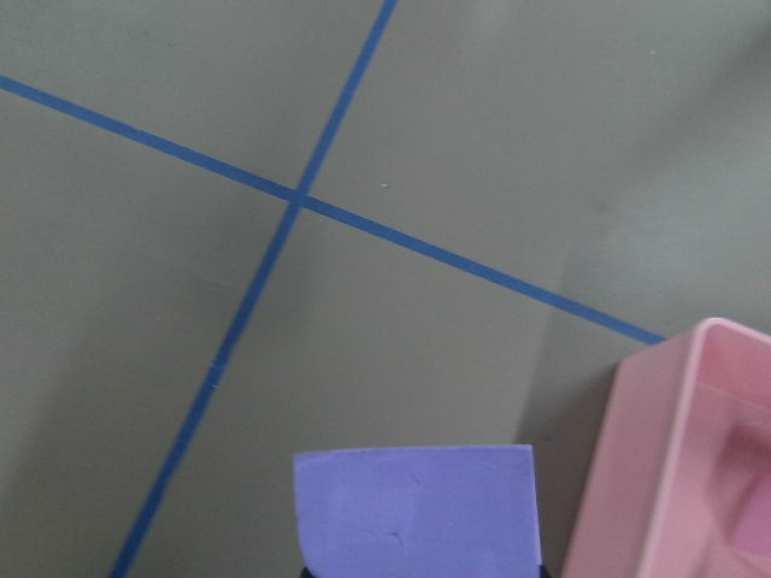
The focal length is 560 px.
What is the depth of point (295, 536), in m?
0.370
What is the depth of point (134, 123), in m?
0.422
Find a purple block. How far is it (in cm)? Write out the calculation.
Location: (398, 512)
Edges: (296, 511), (535, 511)
Size in pixels = 535 - 296 = 239 px
True size ≈ 5.5 cm
Depth = focal length × true size / size in pixels = 560 × 5.5 / 239 = 12.9 cm
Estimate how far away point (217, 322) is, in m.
0.395
